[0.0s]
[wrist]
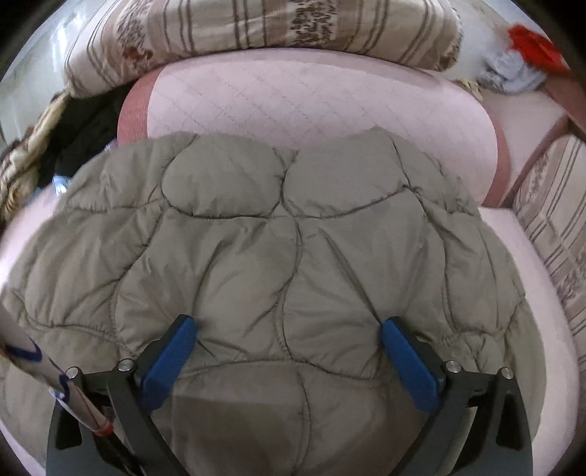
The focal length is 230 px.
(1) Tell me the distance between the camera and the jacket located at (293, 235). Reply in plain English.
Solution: Looks like 12.5 centimeters.
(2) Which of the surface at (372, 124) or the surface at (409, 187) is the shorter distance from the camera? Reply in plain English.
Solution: The surface at (409, 187) is closer.
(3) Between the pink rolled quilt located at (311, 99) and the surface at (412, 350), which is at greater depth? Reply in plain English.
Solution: It would be the pink rolled quilt located at (311, 99).
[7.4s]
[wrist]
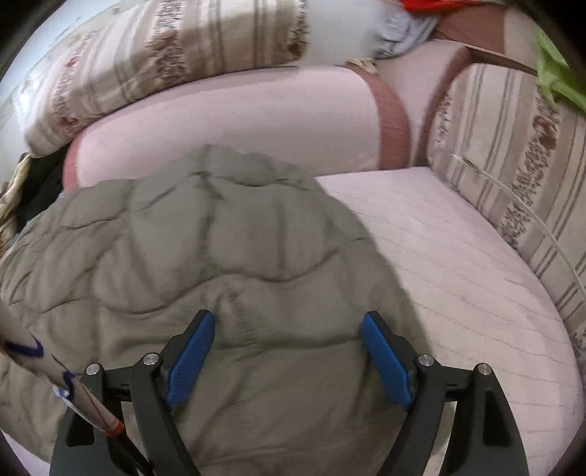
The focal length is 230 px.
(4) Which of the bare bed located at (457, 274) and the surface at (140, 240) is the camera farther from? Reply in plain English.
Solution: The bare bed located at (457, 274) is more distant.
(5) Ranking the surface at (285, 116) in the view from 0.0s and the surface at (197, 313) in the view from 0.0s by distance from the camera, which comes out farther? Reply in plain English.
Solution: The surface at (285, 116) in the view from 0.0s is the more distant one.
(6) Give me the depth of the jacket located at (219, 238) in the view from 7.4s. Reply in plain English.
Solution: Close to 12.7 centimeters.
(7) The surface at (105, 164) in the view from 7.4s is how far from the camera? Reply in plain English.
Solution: Looks like 29.5 centimeters.
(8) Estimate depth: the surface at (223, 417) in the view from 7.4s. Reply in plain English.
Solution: About 7.7 centimeters.
